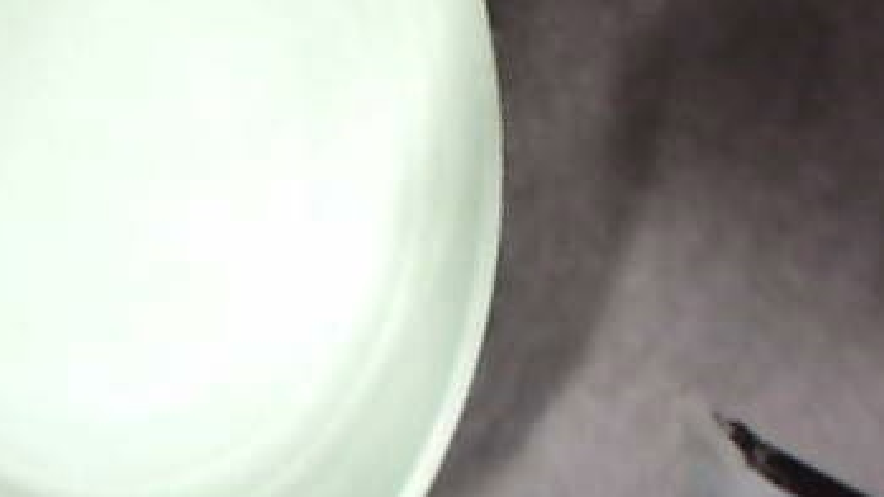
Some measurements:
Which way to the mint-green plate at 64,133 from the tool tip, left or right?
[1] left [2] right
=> 1
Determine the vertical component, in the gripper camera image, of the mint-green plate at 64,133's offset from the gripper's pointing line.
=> 1.0 centimeters up
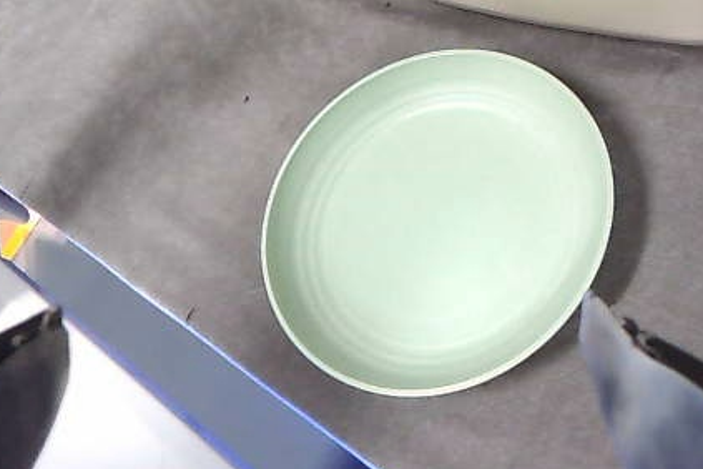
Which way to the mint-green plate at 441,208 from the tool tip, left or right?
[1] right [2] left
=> 1
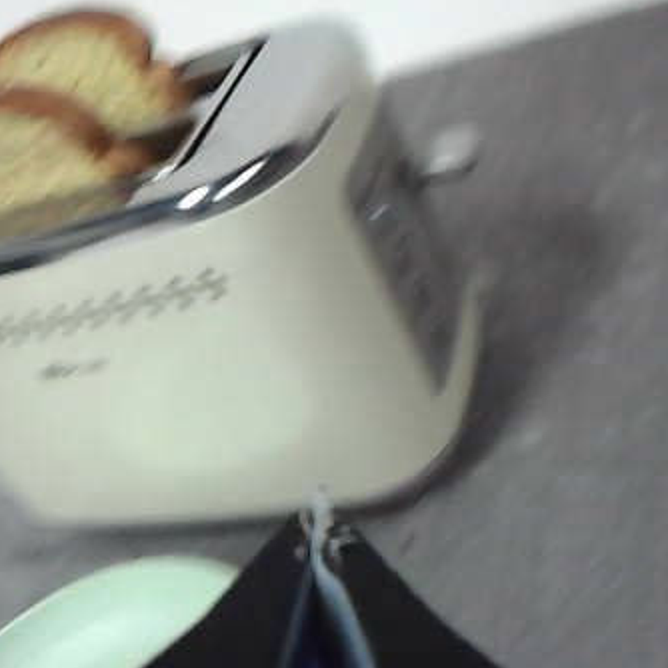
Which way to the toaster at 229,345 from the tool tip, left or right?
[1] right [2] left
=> 2
